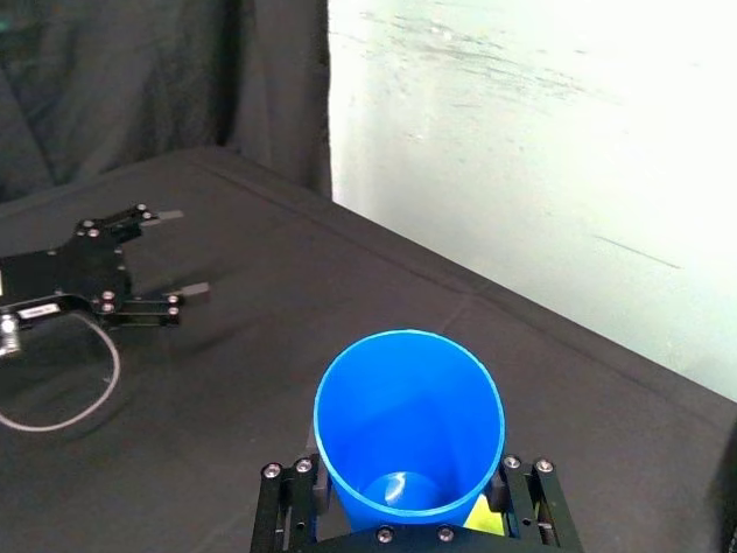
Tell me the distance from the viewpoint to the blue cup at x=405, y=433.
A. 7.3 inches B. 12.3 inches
A. 7.3 inches
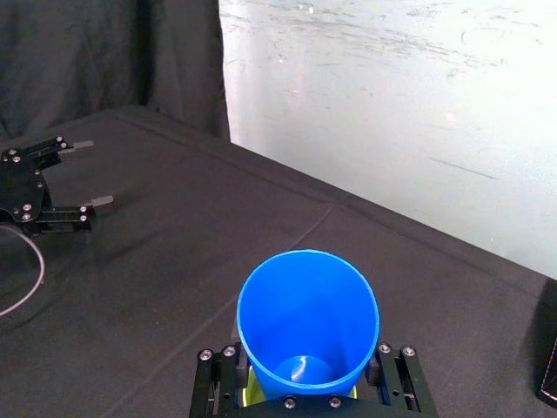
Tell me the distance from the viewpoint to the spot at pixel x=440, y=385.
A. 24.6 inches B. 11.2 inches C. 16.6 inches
B. 11.2 inches
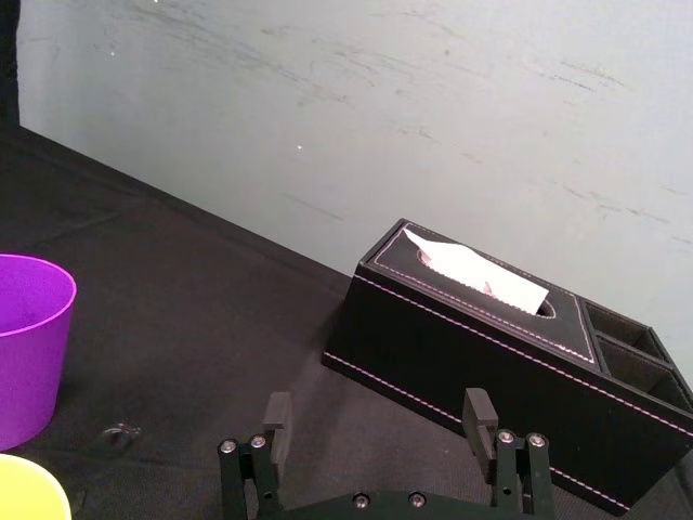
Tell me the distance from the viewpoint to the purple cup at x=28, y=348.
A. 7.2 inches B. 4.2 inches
A. 7.2 inches
